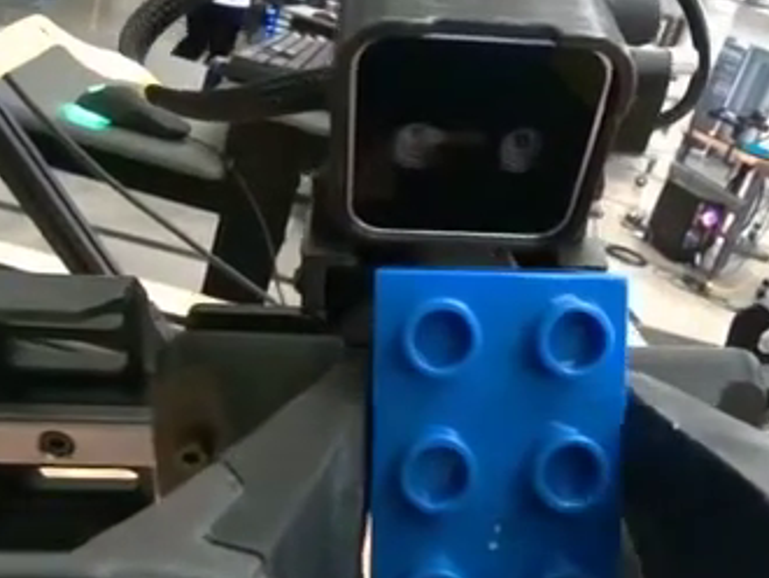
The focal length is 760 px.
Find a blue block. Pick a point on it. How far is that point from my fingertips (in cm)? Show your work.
Where the fingertips would meet: at (499, 400), depth ~ 10.9 cm
Blue block: at (499, 343), depth ~ 9.5 cm
Ahead = object depth - fingertip depth = 9.5 - 10.9 = -1.4 cm
Right of the fingertips ~ -0.1 cm
Down from the fingertips ~ -0.9 cm
Straight-line distance = sqrt(ahead**2 + right**2 + down**2) = sqrt((-1.4)**2 + (-0.1)**2 + (-0.9)**2) = 1.7 cm
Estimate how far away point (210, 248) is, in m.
0.871
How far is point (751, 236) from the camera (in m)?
4.698
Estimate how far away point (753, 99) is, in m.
4.840
